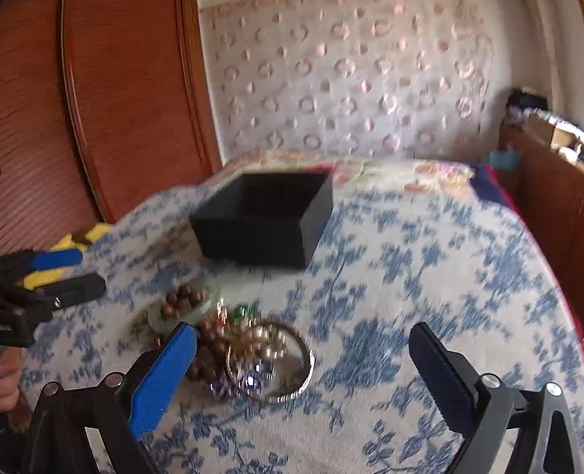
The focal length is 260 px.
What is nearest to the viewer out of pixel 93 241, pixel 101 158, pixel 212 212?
pixel 212 212

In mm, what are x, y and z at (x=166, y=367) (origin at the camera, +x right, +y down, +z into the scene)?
(-46, 46, 77)

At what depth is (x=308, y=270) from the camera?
10.01 inches

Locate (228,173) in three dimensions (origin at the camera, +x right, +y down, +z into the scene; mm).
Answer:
(-328, -326, 1292)

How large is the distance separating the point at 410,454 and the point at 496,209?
0.36m

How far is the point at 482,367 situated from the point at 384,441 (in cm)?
9.2

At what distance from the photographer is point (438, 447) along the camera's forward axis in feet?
0.32

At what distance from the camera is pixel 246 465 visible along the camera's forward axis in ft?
0.36

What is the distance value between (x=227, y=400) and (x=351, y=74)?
2125 mm

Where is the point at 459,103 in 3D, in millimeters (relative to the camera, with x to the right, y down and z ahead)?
(1255, -1046, 1503)

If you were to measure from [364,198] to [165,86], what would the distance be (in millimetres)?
1193

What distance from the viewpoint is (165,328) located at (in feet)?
0.59

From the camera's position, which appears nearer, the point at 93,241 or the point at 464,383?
the point at 464,383

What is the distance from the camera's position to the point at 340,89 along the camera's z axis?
1.79 meters

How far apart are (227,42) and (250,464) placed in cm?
252.9

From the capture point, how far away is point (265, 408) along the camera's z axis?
14.3cm

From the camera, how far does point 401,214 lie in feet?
1.05

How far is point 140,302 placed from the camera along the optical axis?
0.24 m

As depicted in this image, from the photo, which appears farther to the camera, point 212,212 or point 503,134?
point 503,134

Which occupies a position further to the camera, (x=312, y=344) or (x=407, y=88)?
(x=407, y=88)

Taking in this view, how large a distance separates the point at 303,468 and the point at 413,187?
3.686 ft

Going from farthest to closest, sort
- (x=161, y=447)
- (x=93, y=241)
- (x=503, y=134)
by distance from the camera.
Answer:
(x=503, y=134) → (x=93, y=241) → (x=161, y=447)

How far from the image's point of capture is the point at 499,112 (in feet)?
4.58
